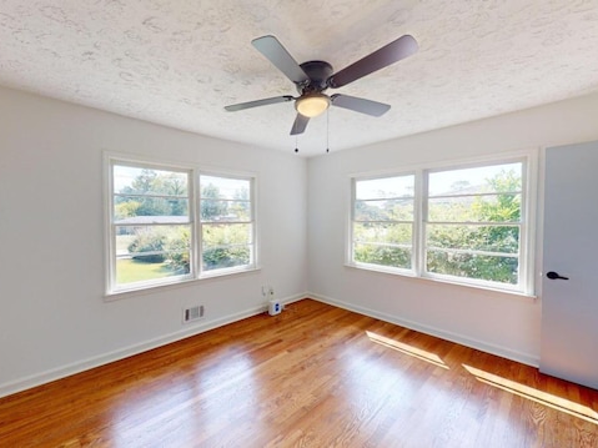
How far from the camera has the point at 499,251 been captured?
10.4 ft

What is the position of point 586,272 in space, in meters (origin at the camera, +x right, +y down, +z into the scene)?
(2.29, 0.40, 2.60)

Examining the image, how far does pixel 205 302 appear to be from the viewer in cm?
323

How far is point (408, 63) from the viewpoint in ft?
6.36

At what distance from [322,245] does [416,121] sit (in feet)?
7.30

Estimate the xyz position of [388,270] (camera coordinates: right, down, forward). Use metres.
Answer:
(1.16, 0.63, 3.93)

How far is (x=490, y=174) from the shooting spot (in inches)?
127

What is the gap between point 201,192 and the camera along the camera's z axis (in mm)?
3266

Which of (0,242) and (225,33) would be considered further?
(0,242)

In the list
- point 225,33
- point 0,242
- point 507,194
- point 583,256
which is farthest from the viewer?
point 507,194

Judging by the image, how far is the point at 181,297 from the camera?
2.99 metres

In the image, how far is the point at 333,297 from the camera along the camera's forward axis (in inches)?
175

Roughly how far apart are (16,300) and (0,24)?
1.92 m

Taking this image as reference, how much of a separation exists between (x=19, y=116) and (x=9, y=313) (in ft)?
5.16

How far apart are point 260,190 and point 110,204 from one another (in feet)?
6.49

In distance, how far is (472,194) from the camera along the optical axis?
10.9ft

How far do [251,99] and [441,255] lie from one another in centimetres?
284

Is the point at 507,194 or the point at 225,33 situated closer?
the point at 225,33

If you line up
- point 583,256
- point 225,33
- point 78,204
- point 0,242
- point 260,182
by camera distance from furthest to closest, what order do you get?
point 260,182 > point 583,256 > point 78,204 > point 0,242 > point 225,33

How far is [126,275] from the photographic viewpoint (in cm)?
260

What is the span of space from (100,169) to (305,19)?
2.18 m

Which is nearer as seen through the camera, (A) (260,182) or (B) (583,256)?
(B) (583,256)

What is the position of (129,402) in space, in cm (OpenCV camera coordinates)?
(-131, 137, 191)
